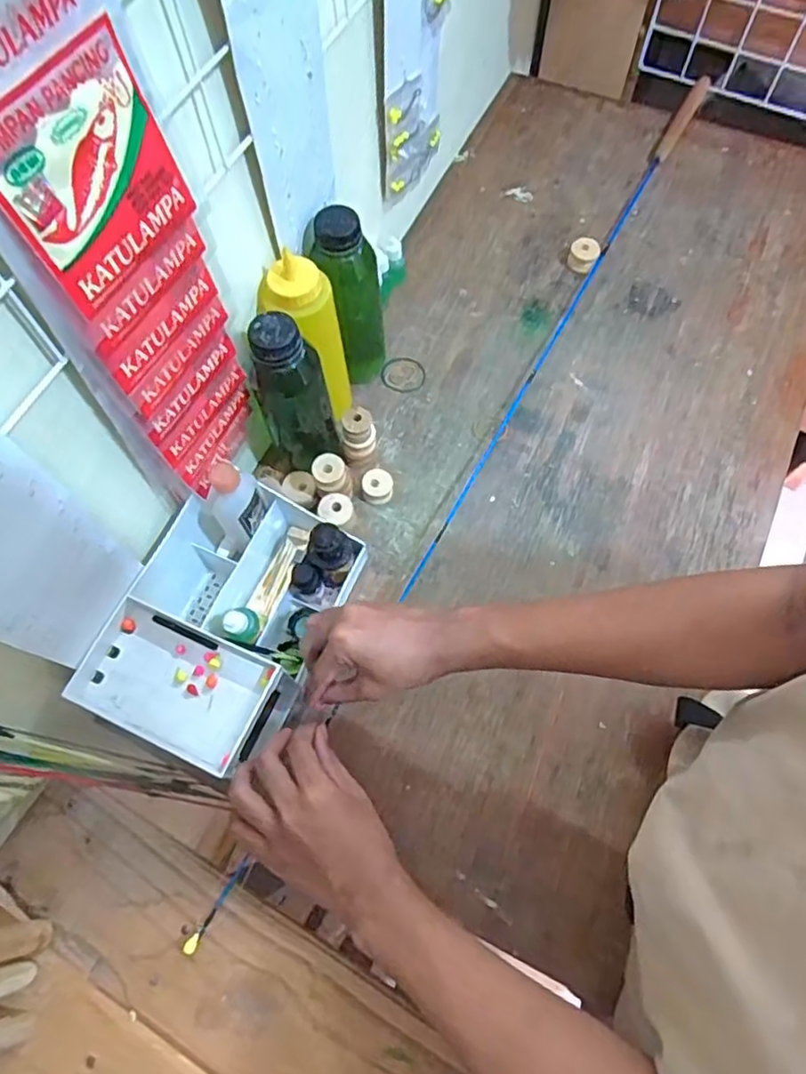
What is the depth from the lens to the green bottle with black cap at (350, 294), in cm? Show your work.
Edge pixels: (321, 209), (379, 373)
True size across the line of sight ≈ 17.1 cm
Apparent size = √((379 - 321)² + (373 - 209)²) = 174 px
Focal length ≈ 640 px
Depth = focal length · true size / apparent size = 640 · 17.1 / 174 = 62.9 cm
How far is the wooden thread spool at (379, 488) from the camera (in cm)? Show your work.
Edge pixels: (377, 467), (377, 505)
True size across the line of sight ≈ 3.8 cm
Apparent size = 505 - 467 = 38 px
Depth = focal length · true size / apparent size = 640 · 3.8 / 38 = 64.0 cm
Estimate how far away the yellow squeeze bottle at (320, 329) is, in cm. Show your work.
Edge pixels: (261, 278), (352, 405)
True size across the line of sight ≈ 14.8 cm
Apparent size = √((352 - 261)² + (405 - 278)²) = 156 px
Depth = focal length · true size / apparent size = 640 · 14.8 / 156 = 60.7 cm
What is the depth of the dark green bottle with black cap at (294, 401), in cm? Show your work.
Edge pixels: (268, 312), (309, 471)
True size across the line of sight ≈ 15.0 cm
Apparent size = √((309 - 268)² + (471 - 312)²) = 164 px
Depth = focal length · true size / apparent size = 640 · 15.0 / 164 = 58.5 cm
